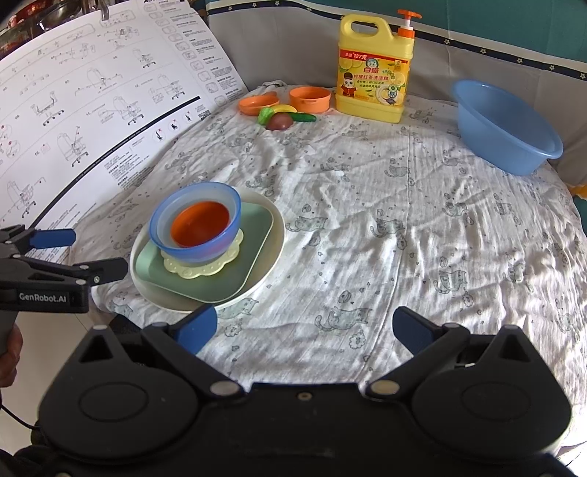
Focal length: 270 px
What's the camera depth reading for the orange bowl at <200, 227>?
281 mm
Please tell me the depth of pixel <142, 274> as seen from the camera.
268 mm
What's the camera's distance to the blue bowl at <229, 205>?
282 mm
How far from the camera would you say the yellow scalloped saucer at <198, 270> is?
270 mm
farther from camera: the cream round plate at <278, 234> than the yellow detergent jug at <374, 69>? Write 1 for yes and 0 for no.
0
